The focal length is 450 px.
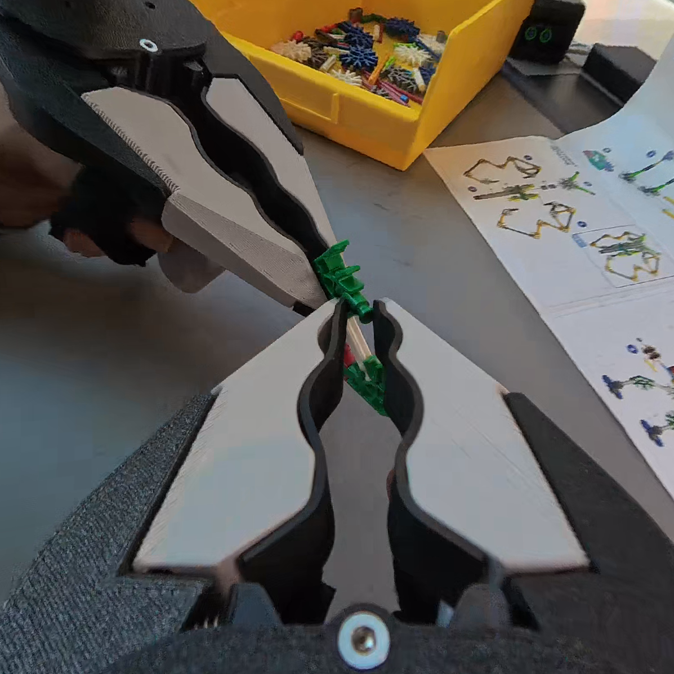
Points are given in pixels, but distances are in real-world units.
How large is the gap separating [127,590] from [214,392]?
0.143 ft

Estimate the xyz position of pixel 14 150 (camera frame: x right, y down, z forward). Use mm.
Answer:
(-122, -70, 184)

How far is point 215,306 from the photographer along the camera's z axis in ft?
0.849

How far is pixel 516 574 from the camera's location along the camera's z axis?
0.061 meters

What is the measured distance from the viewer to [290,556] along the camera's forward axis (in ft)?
0.224

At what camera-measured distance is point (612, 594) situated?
0.057 meters

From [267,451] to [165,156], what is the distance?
0.110m

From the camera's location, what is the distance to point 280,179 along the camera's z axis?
0.168m

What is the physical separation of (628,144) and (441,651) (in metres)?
0.484

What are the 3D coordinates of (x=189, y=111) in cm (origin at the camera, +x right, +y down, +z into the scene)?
(-5.7, -8.8, 18.6)

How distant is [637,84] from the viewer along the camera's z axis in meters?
0.474

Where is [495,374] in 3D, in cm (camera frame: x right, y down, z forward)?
(9.0, 2.2, 24.9)

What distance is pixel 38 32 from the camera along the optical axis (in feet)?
0.471

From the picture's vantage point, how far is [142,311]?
251 millimetres

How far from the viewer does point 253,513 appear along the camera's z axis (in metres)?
0.071
